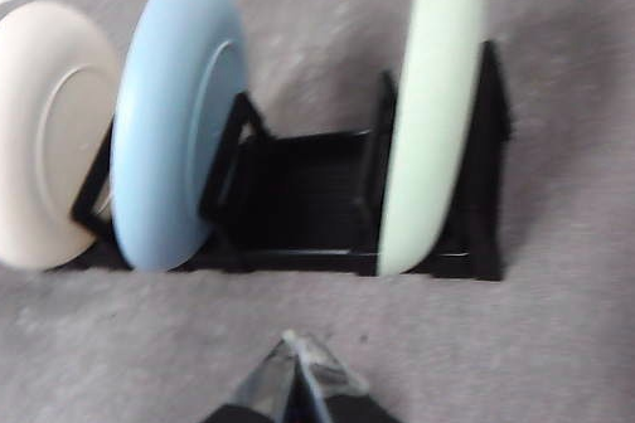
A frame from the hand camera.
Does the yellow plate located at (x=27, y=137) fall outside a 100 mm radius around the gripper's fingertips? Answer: yes
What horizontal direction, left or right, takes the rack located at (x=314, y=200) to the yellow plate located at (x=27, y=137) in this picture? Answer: left
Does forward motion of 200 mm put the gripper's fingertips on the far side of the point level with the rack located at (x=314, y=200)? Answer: no
